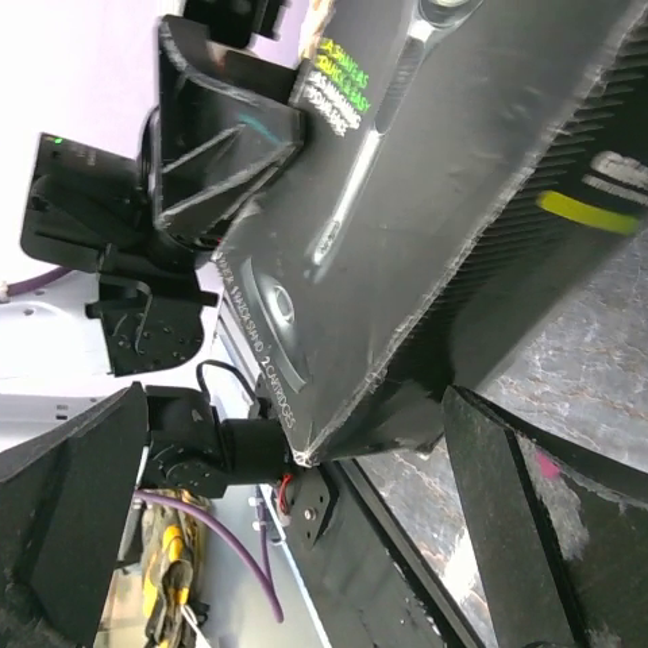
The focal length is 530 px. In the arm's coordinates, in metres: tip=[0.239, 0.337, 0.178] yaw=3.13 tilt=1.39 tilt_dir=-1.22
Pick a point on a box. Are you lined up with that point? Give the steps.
Box: pixel (497, 141)
Where the gripper would land if lowered vertically: (323, 401)
Gap right in the picture ≈ 0.070 m
Gap up in the picture ≈ 0.044 m
Picture right, in the arm's axes = (cos(yaw), sin(yaw)) = (cos(3.13), sin(3.13)) = (-1.000, 0.012)
Picture up, in the arm's axes = (-sin(yaw), cos(yaw)) = (-0.012, -1.000)
Move = gap right × picture right + gap up × picture up = 0.070 × (-1.000, 0.012) + 0.044 × (-0.012, -1.000) = (-0.071, -0.043) m
New position = tip + move = (0.239, 0.337) + (-0.071, -0.043) = (0.168, 0.294) m
Length of the move = √((-0.071)² + (-0.043)²) = 0.083 m
Lined up (within 0.02 m)? 0.083 ≥ 0.02, so no
